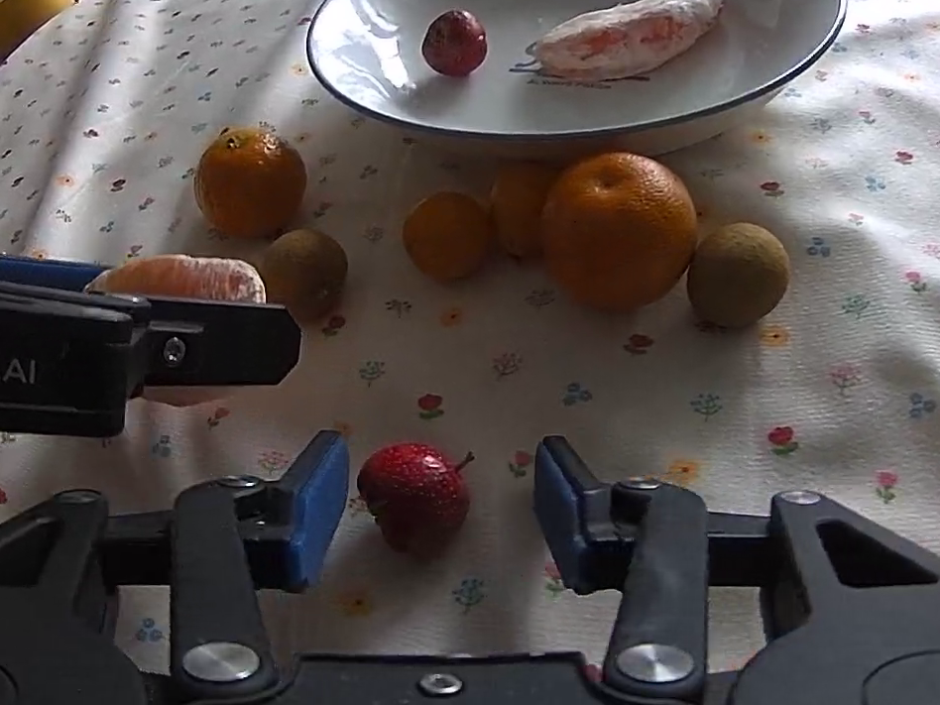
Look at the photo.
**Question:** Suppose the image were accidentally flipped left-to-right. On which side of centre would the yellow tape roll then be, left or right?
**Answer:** right

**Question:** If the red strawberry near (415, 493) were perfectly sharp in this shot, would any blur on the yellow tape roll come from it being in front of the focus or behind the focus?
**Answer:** behind the focus

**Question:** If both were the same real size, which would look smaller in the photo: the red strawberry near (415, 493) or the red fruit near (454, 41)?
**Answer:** the red fruit

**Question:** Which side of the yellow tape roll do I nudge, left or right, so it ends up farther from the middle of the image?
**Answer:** right

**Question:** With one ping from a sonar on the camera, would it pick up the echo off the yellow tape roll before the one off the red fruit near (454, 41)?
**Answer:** no

